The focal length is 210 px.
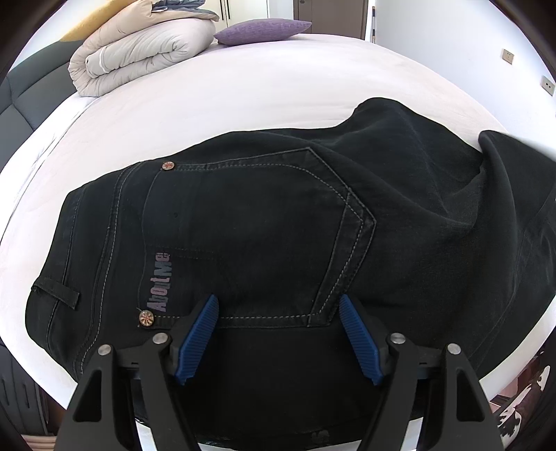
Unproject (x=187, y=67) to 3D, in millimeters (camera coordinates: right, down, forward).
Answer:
(-287, -554, 466)

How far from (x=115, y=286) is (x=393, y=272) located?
0.18 meters

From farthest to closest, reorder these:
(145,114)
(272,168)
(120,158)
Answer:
(145,114) > (120,158) > (272,168)

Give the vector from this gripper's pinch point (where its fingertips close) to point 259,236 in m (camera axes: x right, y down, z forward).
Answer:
(-0.010, -0.038, -0.008)

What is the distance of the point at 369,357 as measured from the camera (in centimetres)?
6.9

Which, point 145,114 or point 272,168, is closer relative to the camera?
point 272,168

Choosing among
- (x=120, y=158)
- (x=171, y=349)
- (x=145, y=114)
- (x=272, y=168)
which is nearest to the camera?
(x=171, y=349)

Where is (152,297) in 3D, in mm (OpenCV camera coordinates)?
(-79, 36, 116)

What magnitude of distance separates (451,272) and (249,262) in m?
0.13

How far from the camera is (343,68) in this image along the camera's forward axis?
34.7 centimetres

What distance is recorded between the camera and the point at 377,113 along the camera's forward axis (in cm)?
16.5

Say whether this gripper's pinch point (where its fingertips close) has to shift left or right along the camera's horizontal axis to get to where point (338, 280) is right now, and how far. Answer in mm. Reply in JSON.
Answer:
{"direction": "right", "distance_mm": 34}

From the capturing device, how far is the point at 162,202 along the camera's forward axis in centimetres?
13.3

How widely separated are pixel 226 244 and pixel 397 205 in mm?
107

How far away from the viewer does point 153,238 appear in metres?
0.13

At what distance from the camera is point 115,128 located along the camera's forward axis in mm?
288

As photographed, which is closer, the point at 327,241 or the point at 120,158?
the point at 327,241

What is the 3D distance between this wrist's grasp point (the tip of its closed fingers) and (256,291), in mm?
19

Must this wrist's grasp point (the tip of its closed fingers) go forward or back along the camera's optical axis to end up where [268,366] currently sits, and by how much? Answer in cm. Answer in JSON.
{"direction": "back", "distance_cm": 2.9}

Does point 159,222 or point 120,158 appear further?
point 120,158

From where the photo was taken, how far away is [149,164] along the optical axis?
0.15 metres

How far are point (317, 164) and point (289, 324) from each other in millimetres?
100

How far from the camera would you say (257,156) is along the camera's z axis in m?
0.14

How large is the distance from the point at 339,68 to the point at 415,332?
0.51 m

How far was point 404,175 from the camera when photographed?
13.3 centimetres

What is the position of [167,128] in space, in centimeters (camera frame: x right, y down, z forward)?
(-15.4, -15.8, 24.2)

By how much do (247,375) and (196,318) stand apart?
1.71 inches
